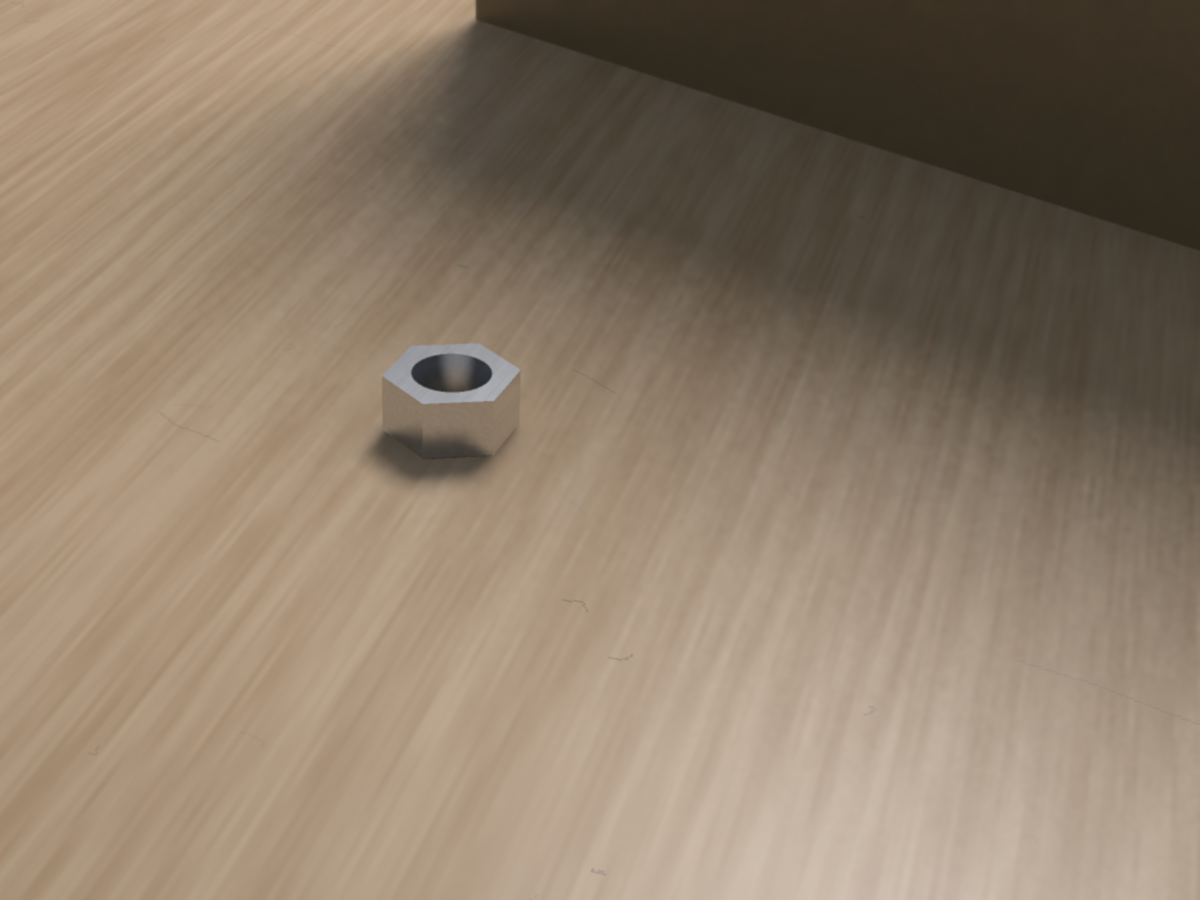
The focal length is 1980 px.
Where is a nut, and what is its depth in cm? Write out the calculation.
Pixel: (451, 400)
Endpoints: (382, 401), (519, 401)
Size in the image = 519 - 382 = 137 px
Physical size ~ 2.2 cm
Depth = focal length * physical size / size in the image = 1980 * 2.2 / 137 = 31.8 cm
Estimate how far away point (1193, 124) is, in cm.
38.6
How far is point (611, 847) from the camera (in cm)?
23.8
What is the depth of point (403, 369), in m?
0.316
